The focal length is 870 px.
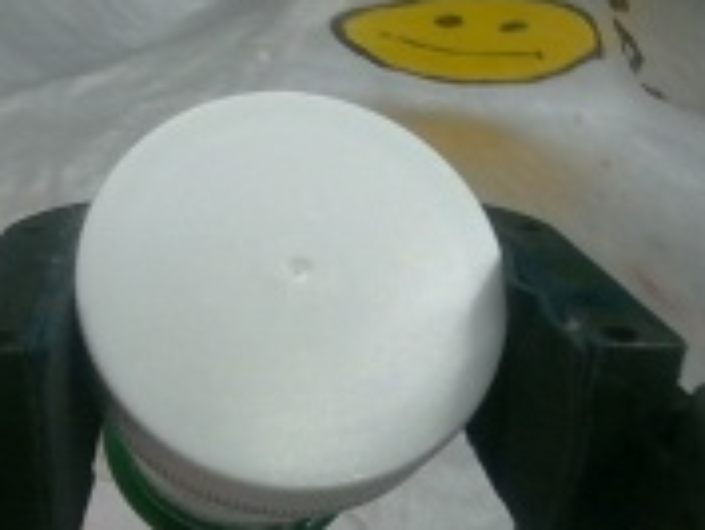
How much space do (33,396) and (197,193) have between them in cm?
3.1

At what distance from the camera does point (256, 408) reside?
87 millimetres

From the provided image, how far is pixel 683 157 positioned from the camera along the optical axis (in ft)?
1.49

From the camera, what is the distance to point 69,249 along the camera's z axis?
97mm

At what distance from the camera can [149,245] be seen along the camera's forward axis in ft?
0.30

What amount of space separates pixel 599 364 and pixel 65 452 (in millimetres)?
51

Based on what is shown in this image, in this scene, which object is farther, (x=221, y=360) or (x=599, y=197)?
(x=599, y=197)

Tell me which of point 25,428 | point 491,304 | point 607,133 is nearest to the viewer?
point 25,428

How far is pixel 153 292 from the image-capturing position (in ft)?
0.29

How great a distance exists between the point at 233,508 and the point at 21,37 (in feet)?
0.87

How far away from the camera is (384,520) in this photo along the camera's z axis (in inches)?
10.00

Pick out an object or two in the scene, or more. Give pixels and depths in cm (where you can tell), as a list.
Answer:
- jar (288, 320): 9.2 cm
- yellow smiley (468, 37)

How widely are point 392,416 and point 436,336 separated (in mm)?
10

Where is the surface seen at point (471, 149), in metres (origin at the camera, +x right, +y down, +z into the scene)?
(0.054, -0.053, 0.420)

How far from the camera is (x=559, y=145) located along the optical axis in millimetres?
439

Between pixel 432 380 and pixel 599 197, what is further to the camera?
pixel 599 197

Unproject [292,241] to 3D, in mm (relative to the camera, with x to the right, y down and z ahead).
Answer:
(-7, -3, 95)

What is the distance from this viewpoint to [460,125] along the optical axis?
435 millimetres
